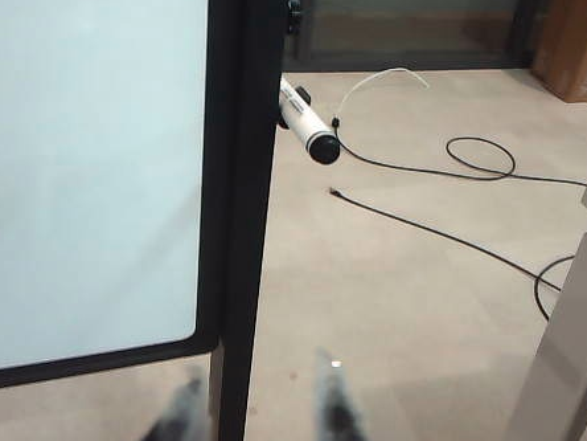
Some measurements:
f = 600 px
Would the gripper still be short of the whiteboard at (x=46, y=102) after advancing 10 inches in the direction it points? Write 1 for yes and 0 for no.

0

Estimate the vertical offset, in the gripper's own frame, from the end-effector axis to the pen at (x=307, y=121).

The up/down offset of the pen at (x=307, y=121) from the tool axis, in the gripper's own frame, is 2.2 inches down.

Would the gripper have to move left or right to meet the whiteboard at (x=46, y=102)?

The whiteboard at (x=46, y=102)? left.

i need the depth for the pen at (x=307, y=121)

Roughly 11.5 inches from the viewpoint.

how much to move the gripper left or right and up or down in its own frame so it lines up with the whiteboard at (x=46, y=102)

It's 4.8 inches to the left and 1.8 inches down in the gripper's frame.

